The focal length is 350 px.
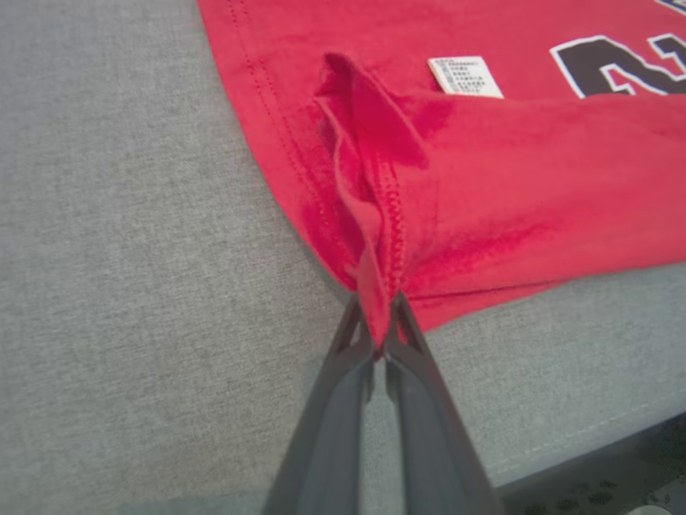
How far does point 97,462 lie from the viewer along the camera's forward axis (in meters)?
0.122

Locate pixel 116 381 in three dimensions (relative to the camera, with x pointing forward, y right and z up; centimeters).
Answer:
(12.6, -7.5, -4.1)

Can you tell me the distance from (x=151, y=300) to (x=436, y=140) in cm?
11.8

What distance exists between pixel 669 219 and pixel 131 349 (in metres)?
0.224

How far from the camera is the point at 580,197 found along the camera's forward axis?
135 mm

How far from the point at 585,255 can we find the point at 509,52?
97 millimetres

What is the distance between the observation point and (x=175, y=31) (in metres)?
0.151

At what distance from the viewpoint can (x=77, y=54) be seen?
5.87 inches

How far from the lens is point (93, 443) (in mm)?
123

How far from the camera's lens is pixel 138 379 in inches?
4.96

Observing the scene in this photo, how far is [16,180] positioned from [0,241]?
0.90 inches

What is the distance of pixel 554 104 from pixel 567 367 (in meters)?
0.111

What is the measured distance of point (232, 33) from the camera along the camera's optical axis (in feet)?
0.477

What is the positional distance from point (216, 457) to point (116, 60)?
0.511 ft

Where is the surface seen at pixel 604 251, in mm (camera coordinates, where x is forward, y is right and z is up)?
(139, 112, 2)

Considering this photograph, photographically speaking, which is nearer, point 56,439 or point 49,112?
point 56,439

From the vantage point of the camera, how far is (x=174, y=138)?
0.140 m

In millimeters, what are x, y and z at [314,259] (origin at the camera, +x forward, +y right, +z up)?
(133, -10, -1)

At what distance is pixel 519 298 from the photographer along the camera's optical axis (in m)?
0.139
